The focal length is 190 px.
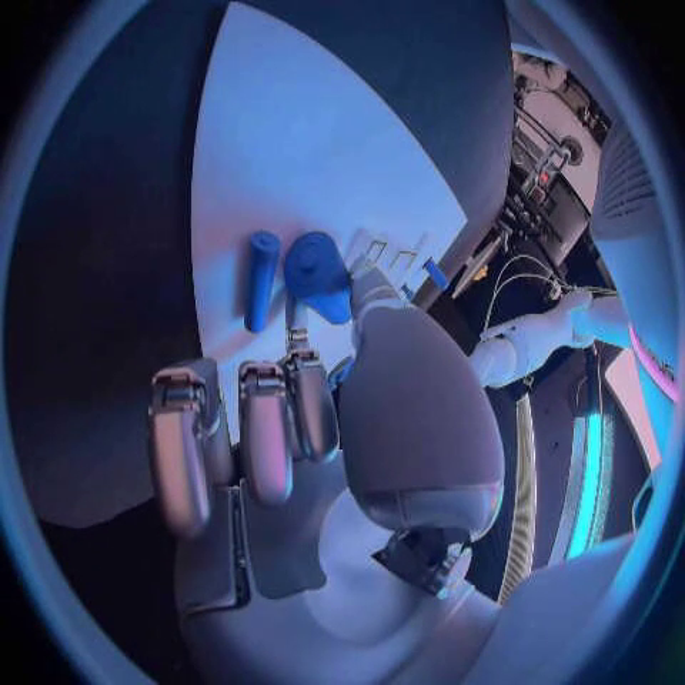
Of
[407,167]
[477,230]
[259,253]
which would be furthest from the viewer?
[477,230]

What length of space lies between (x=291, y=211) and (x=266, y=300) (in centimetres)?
4.1

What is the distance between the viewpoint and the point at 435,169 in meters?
0.131

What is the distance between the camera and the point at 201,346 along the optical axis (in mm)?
108

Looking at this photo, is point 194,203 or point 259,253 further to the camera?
point 259,253

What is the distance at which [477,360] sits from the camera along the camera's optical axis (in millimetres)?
350

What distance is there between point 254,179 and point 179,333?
0.083 m

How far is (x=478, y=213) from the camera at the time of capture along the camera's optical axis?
30.1 cm

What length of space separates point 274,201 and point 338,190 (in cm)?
4.0

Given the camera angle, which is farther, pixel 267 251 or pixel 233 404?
pixel 233 404

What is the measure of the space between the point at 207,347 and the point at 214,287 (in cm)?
4.2

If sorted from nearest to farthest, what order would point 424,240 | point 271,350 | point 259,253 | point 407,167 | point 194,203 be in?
1. point 194,203
2. point 259,253
3. point 407,167
4. point 271,350
5. point 424,240

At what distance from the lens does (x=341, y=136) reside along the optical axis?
74 millimetres

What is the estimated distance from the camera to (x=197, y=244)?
0.067 metres

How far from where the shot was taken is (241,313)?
4.55 inches

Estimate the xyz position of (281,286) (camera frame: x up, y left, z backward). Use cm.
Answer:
(3.0, 3.8, -12.4)

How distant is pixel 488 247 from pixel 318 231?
177.6 cm

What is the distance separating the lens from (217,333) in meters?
0.111

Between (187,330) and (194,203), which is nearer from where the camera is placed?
(194,203)

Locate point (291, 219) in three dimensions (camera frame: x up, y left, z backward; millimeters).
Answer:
(53, 25, -93)

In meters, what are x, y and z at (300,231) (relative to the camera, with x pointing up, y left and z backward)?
(0.051, 0.022, -0.103)

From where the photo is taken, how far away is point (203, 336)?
10.3 centimetres
